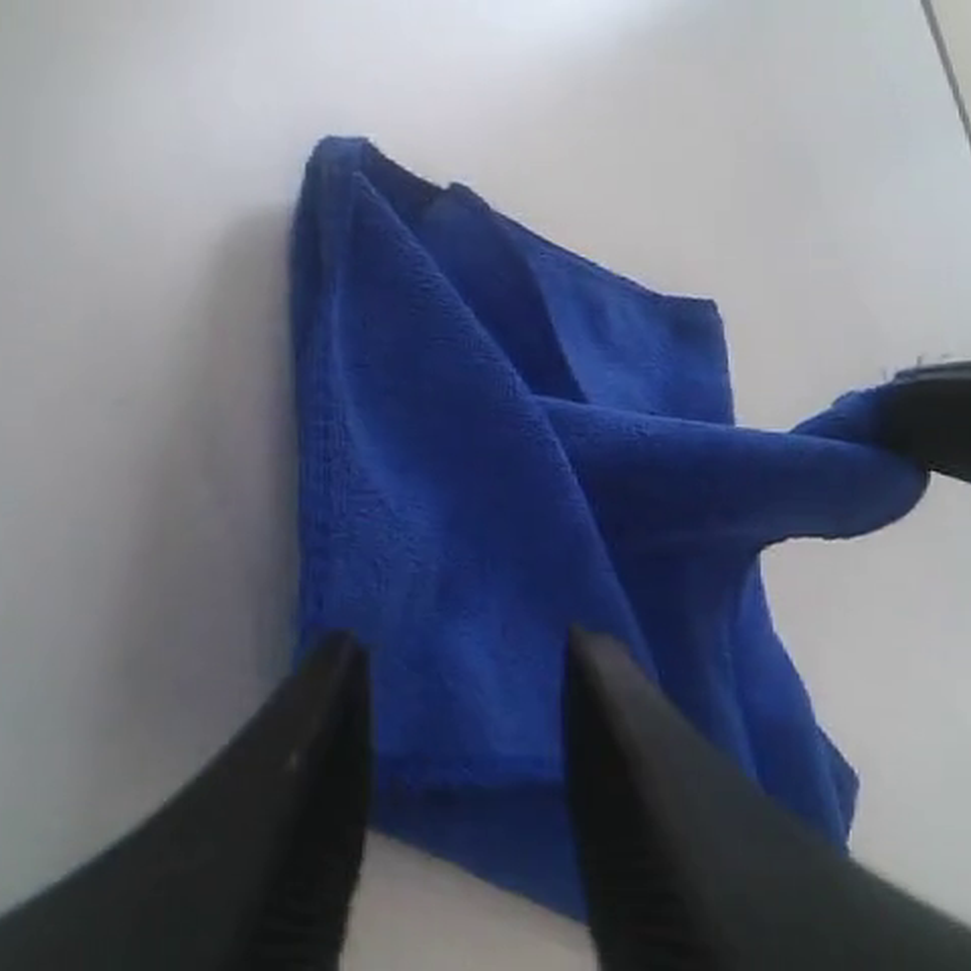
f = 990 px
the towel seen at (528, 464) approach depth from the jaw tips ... 9.6 cm
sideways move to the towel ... right by 1.5 cm
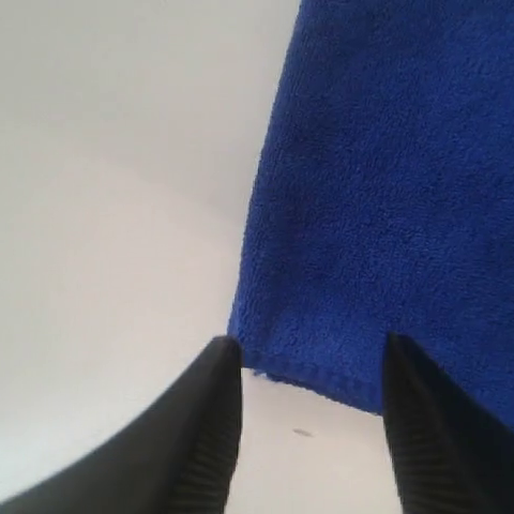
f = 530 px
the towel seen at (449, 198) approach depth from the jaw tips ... 4.2 cm
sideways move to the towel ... right by 3.9 cm
